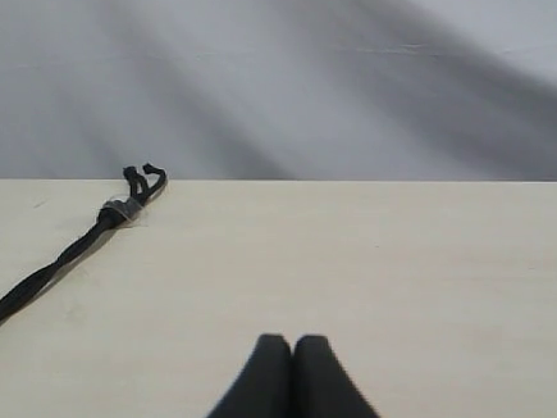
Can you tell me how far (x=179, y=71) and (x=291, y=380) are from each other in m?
0.74

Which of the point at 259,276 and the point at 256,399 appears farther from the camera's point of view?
the point at 259,276

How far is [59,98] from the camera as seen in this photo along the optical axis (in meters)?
0.85

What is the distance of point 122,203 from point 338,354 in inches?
12.74

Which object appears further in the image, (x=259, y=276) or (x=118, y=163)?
(x=118, y=163)

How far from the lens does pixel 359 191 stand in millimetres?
686

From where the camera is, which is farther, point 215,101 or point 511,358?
point 215,101

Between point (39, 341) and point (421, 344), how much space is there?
11.18 inches

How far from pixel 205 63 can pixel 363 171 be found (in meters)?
0.24

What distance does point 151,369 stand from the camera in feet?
1.43

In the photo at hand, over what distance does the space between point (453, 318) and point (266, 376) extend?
15.64 inches

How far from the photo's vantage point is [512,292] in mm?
494

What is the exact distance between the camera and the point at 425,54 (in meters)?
0.74

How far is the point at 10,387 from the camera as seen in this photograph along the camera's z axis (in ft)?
1.41

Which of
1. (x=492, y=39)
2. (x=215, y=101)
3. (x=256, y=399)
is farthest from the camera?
(x=215, y=101)

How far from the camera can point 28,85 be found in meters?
0.85

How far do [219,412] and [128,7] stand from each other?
0.76 m

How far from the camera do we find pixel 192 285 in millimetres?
535

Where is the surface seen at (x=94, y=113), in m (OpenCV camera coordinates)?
(-0.247, -0.128, 0.850)

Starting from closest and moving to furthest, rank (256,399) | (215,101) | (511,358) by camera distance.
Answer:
(256,399)
(511,358)
(215,101)

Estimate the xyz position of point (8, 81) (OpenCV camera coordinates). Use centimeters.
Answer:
(-36.2, -17.1, 85.5)

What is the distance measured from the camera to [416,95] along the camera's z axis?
2.499 feet

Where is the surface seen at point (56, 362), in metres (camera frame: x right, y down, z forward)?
(-0.159, 0.110, 0.451)
